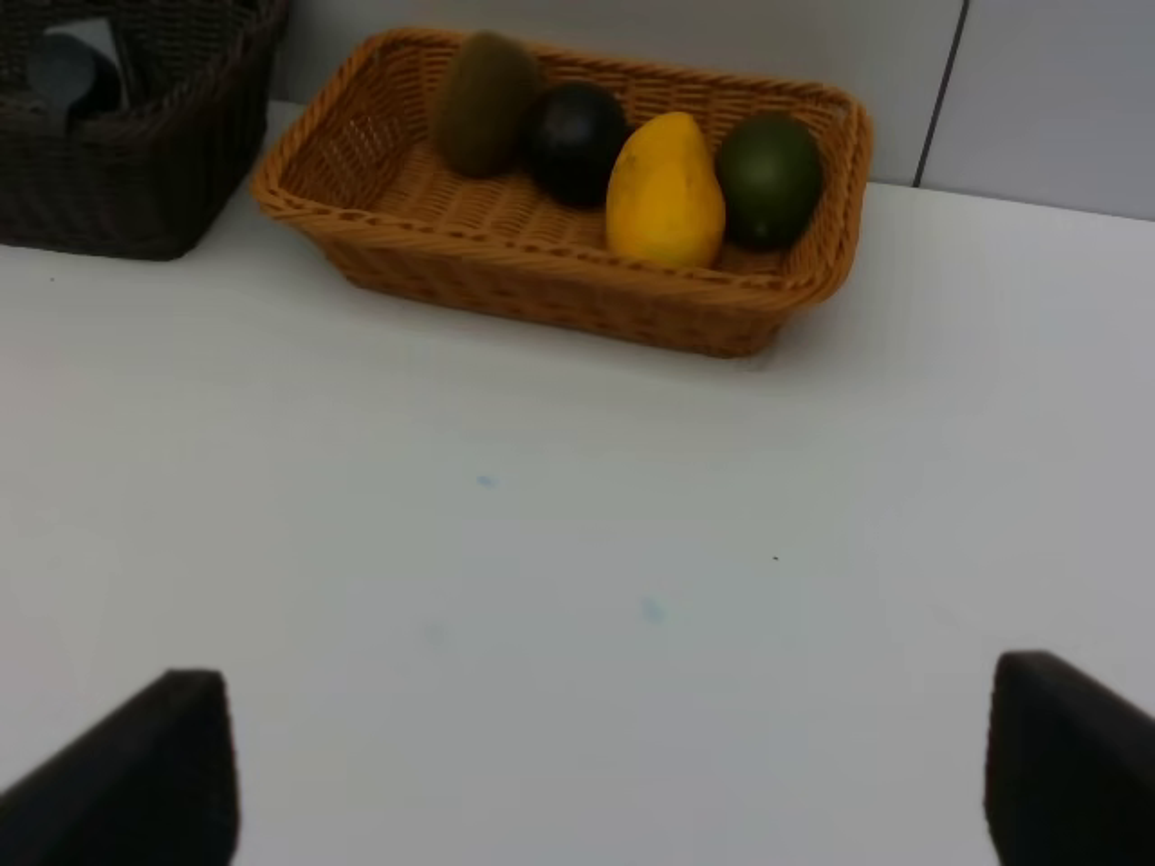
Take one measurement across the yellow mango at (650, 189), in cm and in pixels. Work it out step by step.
Physical span ≈ 5.8 cm
Endpoints: (609, 189), (719, 189)
Apparent span = 719 − 609 = 110 px
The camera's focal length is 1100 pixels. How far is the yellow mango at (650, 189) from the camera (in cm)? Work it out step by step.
Distance from the camera = focal length × physical span ÷ apparent span = 1100 × 5.8 ÷ 110 = 58.0 cm
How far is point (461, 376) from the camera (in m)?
0.56
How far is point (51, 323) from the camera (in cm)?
58.3
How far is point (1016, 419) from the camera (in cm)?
55.0
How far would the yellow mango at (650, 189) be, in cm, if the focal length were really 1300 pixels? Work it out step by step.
Distance from the camera = focal length × physical span ÷ apparent span = 1300 × 5.8 ÷ 110 = 68.5 cm
